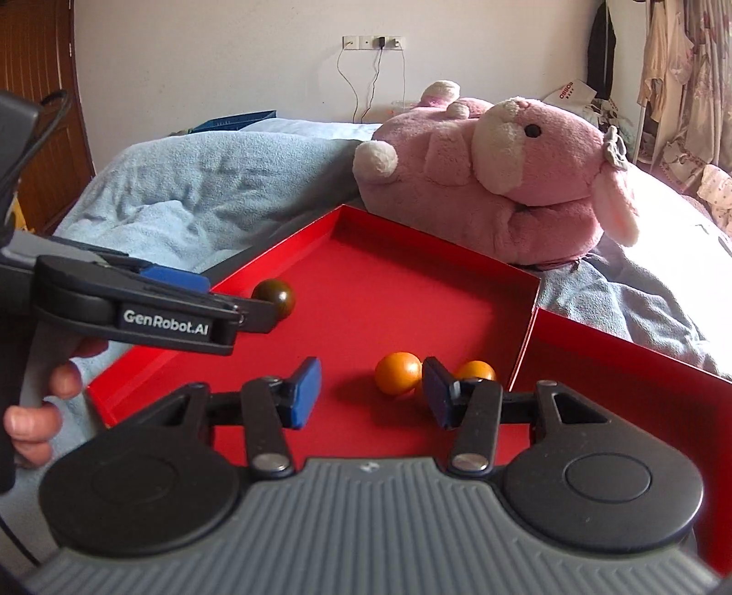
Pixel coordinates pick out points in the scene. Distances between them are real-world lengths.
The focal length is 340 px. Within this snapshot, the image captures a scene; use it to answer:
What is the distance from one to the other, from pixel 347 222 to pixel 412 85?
5.668 feet

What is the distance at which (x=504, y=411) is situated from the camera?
0.289 feet

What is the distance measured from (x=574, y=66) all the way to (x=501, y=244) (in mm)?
2208

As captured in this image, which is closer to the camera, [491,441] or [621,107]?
[491,441]

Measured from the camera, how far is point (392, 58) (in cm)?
163.5

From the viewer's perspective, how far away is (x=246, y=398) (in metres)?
0.082

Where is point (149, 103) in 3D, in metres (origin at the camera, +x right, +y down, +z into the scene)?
(-1.431, -1.158, 1.630)

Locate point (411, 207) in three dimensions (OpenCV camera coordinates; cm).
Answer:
(5.2, -9.4, 41.8)

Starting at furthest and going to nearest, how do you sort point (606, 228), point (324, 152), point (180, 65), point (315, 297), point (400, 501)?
point (180, 65), point (324, 152), point (606, 228), point (315, 297), point (400, 501)

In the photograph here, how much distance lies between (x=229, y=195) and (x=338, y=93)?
1601 millimetres

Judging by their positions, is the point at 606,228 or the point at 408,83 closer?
the point at 606,228

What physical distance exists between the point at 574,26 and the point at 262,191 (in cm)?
234.5

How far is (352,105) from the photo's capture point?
179.2cm

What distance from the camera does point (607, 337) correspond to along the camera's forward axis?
0.231m

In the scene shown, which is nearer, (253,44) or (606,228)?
(606,228)

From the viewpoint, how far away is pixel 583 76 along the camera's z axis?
1.661 metres

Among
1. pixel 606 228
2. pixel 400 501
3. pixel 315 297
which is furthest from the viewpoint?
pixel 606 228

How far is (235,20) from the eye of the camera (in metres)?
1.412

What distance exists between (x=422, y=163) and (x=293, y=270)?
0.209 metres

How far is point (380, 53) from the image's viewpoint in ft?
5.306

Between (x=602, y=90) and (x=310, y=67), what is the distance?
1.880 metres

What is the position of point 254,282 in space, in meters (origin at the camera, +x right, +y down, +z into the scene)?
(-0.112, -0.001, 0.315)

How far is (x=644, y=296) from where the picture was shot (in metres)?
0.316
